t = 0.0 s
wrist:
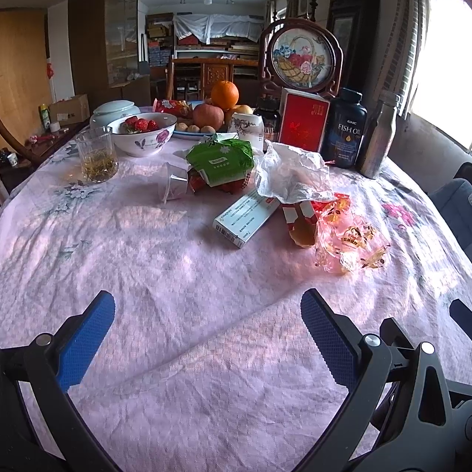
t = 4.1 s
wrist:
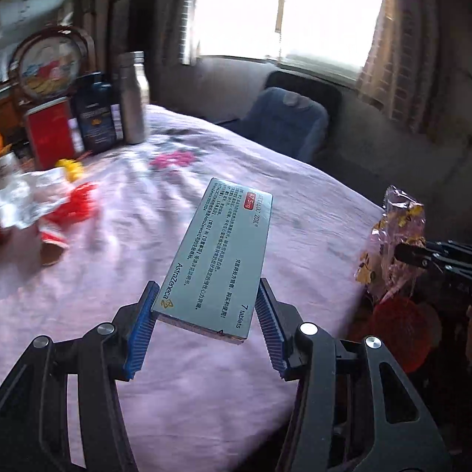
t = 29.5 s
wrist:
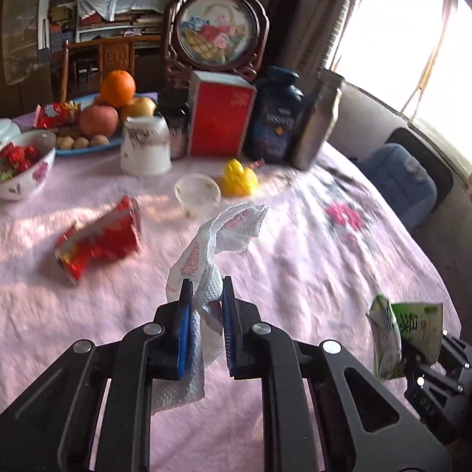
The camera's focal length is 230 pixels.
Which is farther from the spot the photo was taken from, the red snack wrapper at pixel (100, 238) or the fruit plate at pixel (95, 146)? the fruit plate
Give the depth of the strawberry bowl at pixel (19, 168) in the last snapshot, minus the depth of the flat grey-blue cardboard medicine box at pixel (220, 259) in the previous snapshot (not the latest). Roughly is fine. 15 cm
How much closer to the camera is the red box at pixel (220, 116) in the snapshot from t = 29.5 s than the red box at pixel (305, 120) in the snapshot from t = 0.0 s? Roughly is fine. 7 cm
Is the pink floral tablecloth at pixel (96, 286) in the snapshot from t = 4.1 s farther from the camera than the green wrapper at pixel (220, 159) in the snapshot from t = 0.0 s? nope
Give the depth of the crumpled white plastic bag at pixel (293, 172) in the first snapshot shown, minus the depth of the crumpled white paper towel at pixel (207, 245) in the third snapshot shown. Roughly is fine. 19 cm
